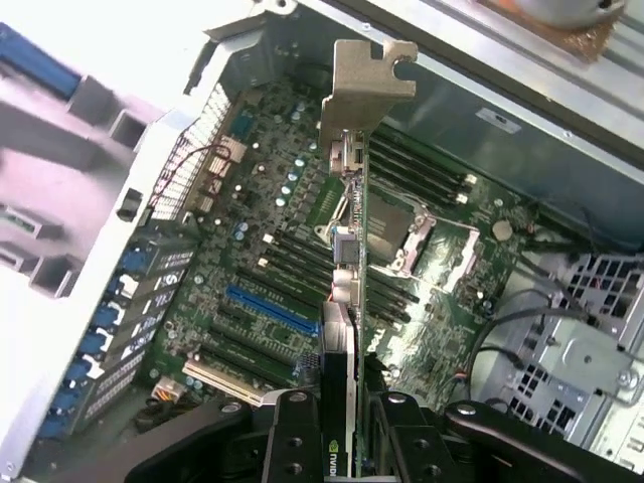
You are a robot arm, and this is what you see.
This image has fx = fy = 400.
(1) Which one is deeper in the image, the motherboard at pixel [473, 303] or the point at [341, 16]?
Solution: the motherboard at pixel [473, 303]
(2) Given the point at [398, 112] and the point at [350, 436], return the one closer to the camera.
Solution: the point at [350, 436]
(3) depth from camera for the point at [212, 140]
A rough figure will do. Spell it out.
Solution: three hundred thirty-five millimetres
(4) Depth-wise, which is further back, the point at [267, 74] or the point at [123, 227]?
Solution: the point at [267, 74]
(5) Tell me the distance between the motherboard at pixel [473, 303] and the point at [212, 140]. A rough figure will do. Spell it out.
Solution: two hundred eighty-six millimetres
